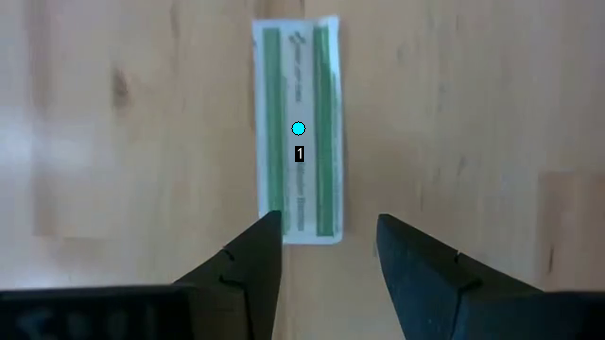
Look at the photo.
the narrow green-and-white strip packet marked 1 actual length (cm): 9.2
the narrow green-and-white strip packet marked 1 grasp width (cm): 3.6
